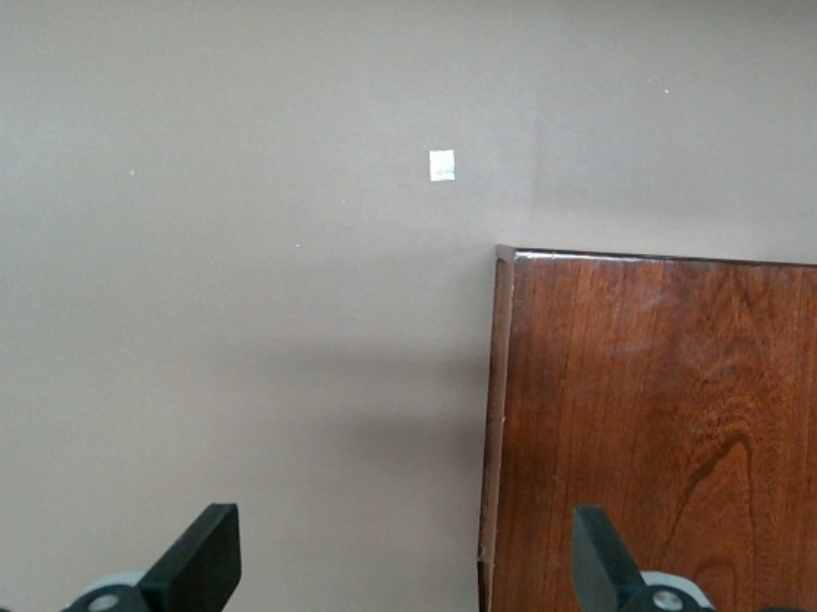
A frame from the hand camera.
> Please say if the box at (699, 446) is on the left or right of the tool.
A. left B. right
B.
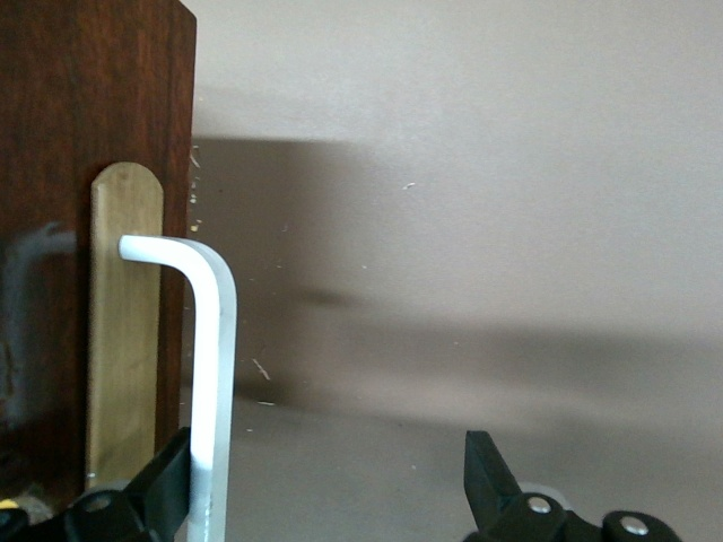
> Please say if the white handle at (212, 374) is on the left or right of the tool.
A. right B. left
B.
